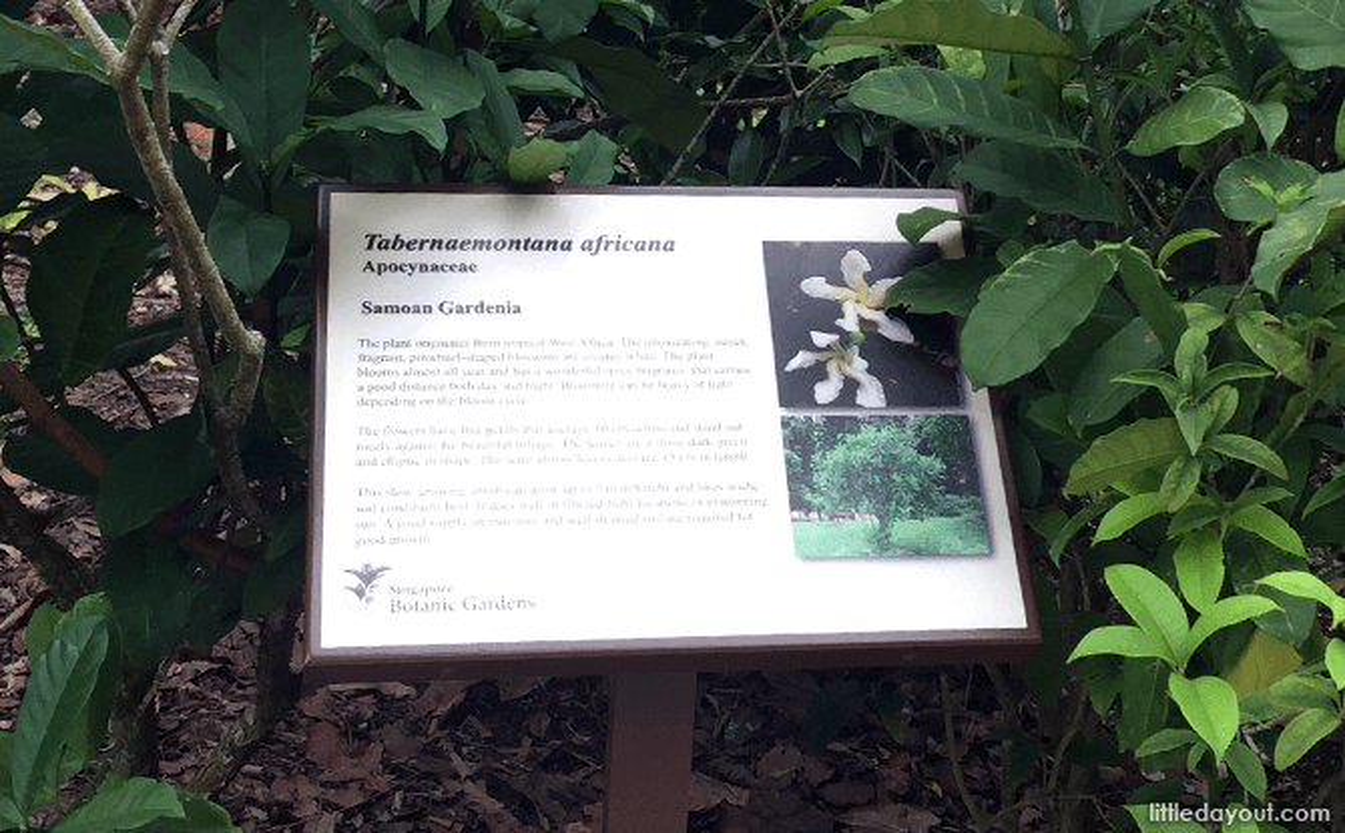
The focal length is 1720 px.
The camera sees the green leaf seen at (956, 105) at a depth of 1.035 m.
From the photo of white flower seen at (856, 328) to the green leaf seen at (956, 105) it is 0.154 m.
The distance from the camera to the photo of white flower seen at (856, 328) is 1.095 m.
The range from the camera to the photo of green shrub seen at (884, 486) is 1.059 m.
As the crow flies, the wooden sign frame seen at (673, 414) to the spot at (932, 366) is 0.173 m.
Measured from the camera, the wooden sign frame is 1.053 m away.
